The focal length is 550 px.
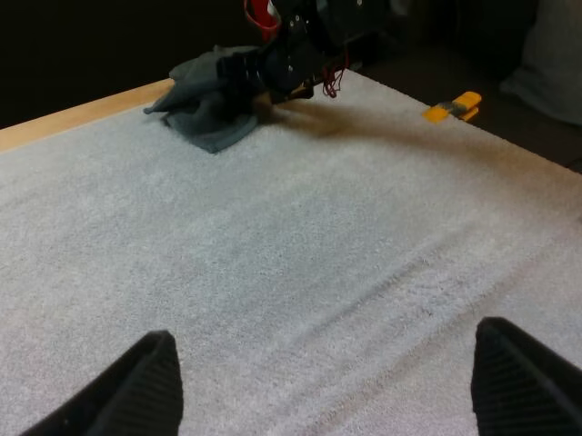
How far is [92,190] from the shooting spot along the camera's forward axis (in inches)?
23.52

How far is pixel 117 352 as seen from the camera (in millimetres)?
442

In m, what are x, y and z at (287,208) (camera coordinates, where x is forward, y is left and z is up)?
(0.593, 0.016, 0.021)

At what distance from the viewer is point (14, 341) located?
444 millimetres

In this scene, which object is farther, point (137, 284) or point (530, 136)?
point (530, 136)

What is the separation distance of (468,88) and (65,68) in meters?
0.91

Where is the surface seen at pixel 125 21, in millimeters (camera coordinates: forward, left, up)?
(1005, 318, 372)

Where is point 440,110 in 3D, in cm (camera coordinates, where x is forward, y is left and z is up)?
(78.2, -19.4, 16.5)

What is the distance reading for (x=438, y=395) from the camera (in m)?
0.43

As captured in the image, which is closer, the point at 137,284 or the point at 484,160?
the point at 137,284

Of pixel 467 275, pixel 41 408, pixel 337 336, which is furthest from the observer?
pixel 467 275

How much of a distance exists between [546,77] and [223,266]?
1043mm

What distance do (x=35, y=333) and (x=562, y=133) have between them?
3.720ft

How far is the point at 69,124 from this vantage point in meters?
0.70

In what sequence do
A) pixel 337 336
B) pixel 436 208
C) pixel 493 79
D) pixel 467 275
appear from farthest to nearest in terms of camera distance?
pixel 493 79
pixel 436 208
pixel 467 275
pixel 337 336

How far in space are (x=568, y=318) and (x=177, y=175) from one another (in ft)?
1.39

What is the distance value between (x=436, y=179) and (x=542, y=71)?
0.79 metres

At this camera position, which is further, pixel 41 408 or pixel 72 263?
pixel 72 263

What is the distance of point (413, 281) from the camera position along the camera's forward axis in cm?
51.9

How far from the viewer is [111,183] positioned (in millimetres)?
608

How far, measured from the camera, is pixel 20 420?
393mm

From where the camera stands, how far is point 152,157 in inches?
25.66

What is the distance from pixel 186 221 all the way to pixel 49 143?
222 mm
